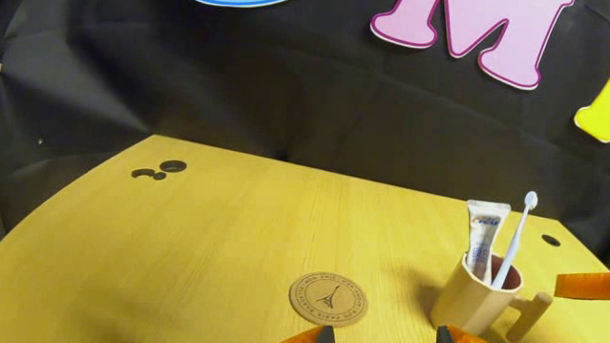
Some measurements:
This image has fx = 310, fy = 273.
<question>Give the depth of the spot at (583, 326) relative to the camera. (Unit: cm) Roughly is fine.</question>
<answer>About 26 cm.</answer>
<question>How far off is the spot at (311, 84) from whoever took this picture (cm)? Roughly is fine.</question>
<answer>About 57 cm.</answer>
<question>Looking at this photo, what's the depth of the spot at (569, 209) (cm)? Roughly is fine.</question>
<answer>About 61 cm.</answer>
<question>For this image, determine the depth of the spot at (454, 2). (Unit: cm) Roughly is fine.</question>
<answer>About 43 cm.</answer>
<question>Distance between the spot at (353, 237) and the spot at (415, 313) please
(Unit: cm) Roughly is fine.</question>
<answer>About 17 cm.</answer>
